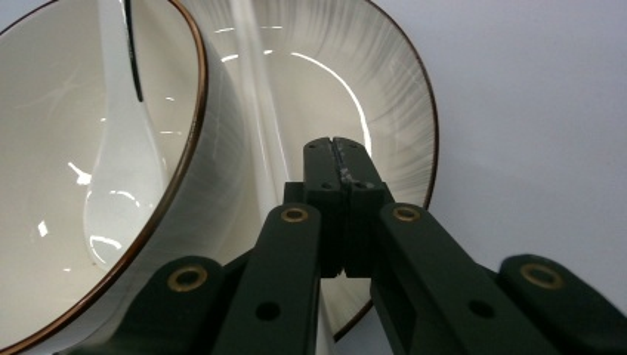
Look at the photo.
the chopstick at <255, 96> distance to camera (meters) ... 0.150
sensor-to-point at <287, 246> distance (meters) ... 0.065
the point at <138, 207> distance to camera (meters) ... 0.123
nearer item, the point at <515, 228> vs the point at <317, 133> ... point at <515, 228>
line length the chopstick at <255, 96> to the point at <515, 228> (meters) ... 0.121
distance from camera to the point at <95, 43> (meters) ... 0.120
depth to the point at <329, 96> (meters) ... 0.149
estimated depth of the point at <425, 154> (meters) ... 0.109
